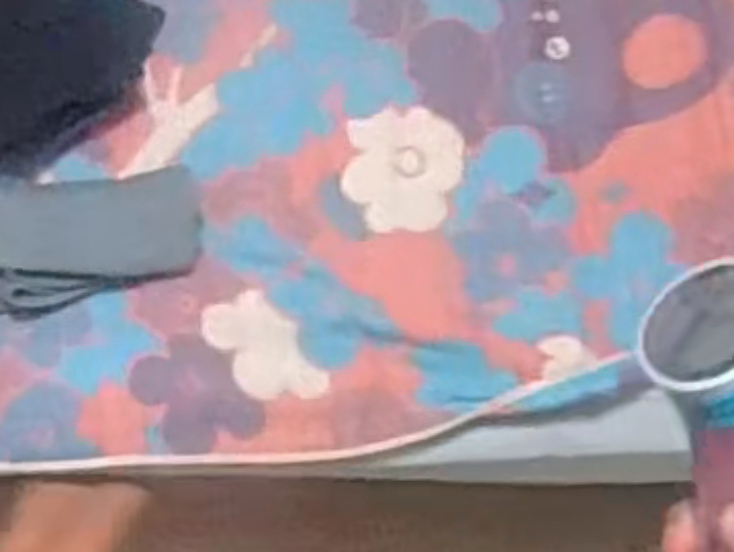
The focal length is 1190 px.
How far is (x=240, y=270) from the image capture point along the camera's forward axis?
0.866m

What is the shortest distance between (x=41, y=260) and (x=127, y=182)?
0.088 metres

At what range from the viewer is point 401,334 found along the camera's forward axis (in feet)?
2.834

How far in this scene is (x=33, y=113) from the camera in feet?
2.802

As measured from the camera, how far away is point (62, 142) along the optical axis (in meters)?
0.858

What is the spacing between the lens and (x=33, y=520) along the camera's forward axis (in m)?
0.482

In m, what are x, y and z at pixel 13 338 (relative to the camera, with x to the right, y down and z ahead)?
(-0.250, 0.045, 0.826)

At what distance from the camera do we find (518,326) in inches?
34.93

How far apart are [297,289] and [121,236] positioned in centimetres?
13.4

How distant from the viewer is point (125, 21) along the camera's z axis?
897 millimetres

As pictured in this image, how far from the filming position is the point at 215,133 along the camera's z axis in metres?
0.891

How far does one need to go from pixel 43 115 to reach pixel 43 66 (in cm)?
3.9

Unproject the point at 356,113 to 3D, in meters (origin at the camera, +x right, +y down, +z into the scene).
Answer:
(-0.009, -0.125, 0.914)

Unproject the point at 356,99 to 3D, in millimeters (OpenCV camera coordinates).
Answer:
(-9, -136, 916)

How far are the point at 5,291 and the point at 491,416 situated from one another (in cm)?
35.4

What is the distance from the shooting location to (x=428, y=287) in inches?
35.15
